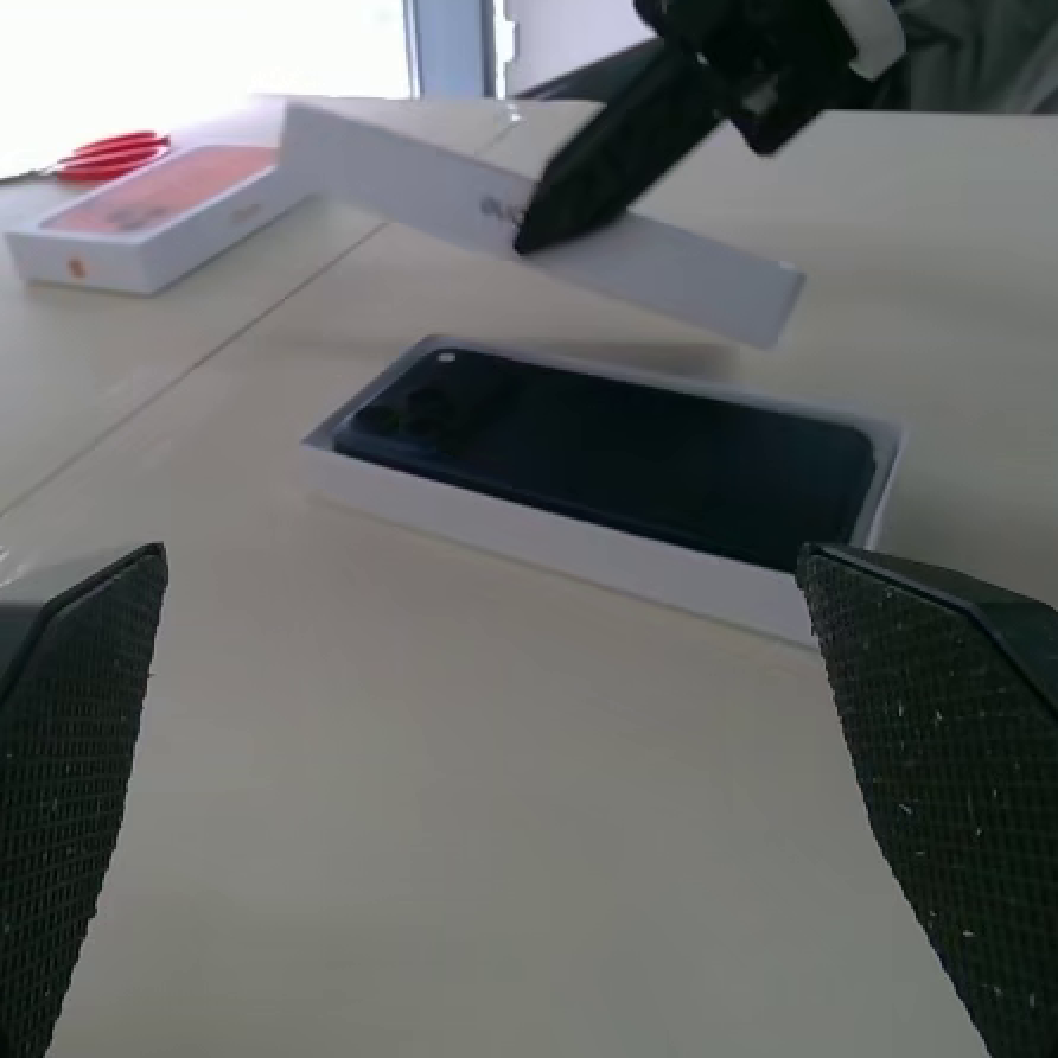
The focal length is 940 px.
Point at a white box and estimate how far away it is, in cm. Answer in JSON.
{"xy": [463, 202], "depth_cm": 31.5}
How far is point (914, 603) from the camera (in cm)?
8.3
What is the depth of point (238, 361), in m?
0.402
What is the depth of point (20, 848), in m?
0.066
